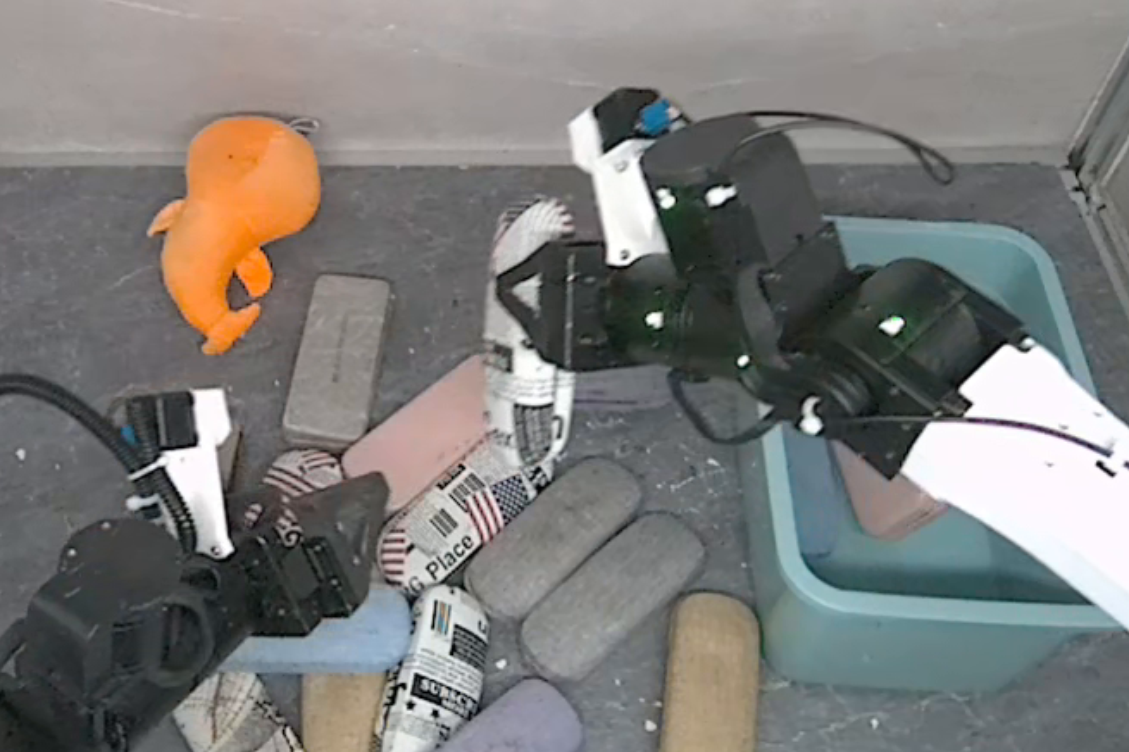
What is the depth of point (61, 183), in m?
1.217
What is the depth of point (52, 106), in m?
1.224
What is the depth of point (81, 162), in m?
1.238
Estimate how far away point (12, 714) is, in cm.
60.8
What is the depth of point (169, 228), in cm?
112.5
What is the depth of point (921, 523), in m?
0.953
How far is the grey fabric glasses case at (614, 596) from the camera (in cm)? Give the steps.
Edge pixels: (535, 666), (693, 527)
Physical size ≈ 16.2 cm
Apparent size = √((693 − 535)² + (666 − 527)²) = 210 px
Focal length ≈ 1260 px
Distance from the camera = focal length × physical size ÷ apparent size = 1260 × 16.2 ÷ 210 = 97.2 cm
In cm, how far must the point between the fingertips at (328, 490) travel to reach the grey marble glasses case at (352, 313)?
33.1
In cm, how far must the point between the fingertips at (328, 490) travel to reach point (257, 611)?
10.8
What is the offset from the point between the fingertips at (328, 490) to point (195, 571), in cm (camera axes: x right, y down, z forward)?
-6.1, 2.5, -10.2
